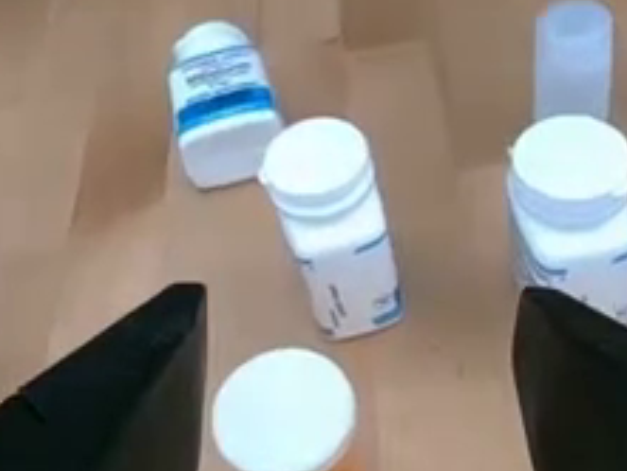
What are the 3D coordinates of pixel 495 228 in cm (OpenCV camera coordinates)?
(7.9, -0.4, 40.5)

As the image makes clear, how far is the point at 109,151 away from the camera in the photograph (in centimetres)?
48.7

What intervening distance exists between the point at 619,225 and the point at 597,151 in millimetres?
27

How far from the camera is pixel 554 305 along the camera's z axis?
10.0 cm

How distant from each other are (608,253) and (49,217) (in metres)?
0.277

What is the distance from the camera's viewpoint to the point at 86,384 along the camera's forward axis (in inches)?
3.08

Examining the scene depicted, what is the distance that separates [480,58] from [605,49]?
0.097 meters

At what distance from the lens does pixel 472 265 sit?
395 mm

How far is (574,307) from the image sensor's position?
10.0 cm

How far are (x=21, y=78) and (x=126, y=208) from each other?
14.9 cm

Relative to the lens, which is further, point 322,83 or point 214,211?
point 322,83

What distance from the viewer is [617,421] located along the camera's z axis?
8.2cm

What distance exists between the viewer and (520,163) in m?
0.315

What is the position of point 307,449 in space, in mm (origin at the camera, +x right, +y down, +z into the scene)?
(-2, 64, 282)

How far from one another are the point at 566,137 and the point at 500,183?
106 mm

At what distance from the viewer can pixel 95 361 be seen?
83 mm

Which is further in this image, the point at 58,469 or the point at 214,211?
the point at 214,211

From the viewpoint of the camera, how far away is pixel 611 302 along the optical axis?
13.32 inches

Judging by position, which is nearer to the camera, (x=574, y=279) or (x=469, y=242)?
(x=574, y=279)

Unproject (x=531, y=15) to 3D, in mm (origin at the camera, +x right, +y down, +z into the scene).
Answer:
(118, -119, 495)

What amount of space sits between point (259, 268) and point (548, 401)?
32.3cm

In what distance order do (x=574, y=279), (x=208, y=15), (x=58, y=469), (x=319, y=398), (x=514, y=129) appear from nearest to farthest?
(x=58, y=469) < (x=319, y=398) < (x=574, y=279) < (x=514, y=129) < (x=208, y=15)

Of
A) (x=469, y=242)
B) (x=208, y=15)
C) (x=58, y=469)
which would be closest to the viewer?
(x=58, y=469)
